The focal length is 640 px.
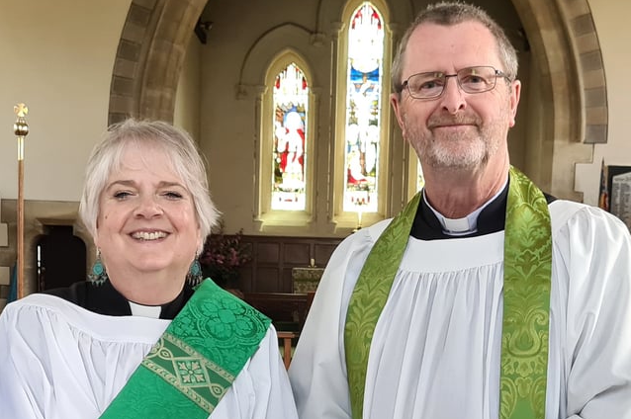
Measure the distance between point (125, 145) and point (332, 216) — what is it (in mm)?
8237

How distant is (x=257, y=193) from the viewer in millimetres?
9794

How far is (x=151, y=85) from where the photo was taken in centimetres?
667

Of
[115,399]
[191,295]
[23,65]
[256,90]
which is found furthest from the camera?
[256,90]

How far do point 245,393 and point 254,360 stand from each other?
0.28 ft

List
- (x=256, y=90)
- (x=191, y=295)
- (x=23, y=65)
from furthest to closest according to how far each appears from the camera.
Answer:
(x=256, y=90)
(x=23, y=65)
(x=191, y=295)

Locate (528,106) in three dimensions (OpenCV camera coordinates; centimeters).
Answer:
(309, -150, 928)

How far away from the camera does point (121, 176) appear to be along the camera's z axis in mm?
1530

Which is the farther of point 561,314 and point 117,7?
point 117,7

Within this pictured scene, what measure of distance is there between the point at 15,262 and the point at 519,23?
24.8 feet

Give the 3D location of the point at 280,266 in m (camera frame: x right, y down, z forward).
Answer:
(-0.52, 0.84, 9.49)

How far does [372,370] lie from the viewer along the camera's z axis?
1577mm

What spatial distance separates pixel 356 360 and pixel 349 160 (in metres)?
8.45

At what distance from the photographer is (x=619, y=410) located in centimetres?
128

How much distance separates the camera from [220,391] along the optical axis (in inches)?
61.4

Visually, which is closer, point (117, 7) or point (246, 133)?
point (117, 7)

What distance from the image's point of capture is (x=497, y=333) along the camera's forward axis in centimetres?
151

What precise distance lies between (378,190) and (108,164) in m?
8.52

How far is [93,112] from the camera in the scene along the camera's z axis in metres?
6.43

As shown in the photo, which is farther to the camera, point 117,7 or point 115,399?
point 117,7

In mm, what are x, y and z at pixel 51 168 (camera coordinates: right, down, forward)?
(-2650, -413, 6416)

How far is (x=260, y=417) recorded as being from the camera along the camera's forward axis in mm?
1526

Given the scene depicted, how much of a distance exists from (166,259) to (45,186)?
17.8 feet
